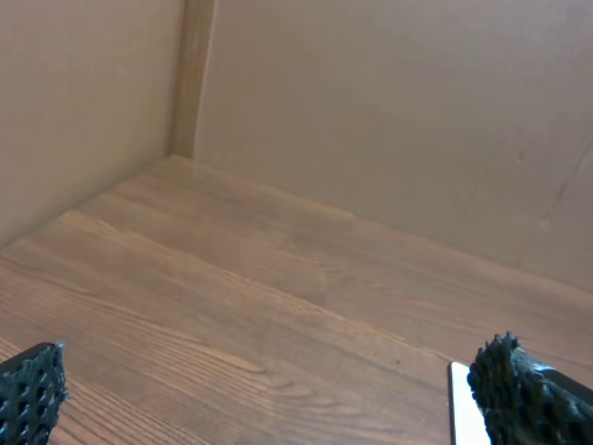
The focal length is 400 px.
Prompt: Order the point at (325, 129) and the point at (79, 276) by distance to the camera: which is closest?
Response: The point at (79, 276) sits closer.

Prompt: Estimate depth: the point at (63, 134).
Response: Looks like 664 millimeters.

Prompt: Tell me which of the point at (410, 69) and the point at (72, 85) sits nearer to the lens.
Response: I'd say the point at (72, 85).

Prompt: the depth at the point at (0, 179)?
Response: It's about 567 millimeters away.

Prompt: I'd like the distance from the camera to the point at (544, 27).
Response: The point at (544, 27) sits about 752 millimeters away.

